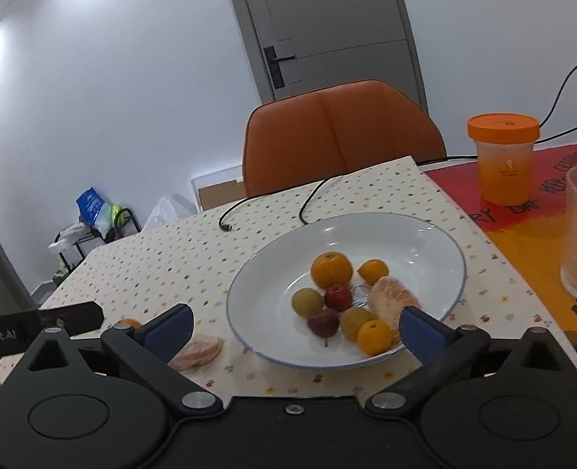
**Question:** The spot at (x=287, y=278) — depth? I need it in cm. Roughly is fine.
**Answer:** 33 cm from the camera.

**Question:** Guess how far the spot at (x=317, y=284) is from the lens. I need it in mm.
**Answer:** The spot at (x=317, y=284) sits about 299 mm away.

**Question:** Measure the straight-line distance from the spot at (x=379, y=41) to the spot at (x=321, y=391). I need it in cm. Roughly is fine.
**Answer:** Close to 174 cm.

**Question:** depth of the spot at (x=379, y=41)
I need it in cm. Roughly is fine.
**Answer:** 145 cm from the camera.

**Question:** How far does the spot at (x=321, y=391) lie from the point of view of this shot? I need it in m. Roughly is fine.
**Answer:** It's roughly 0.21 m from the lens.

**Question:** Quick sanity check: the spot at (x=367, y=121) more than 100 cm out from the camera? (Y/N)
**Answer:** N.

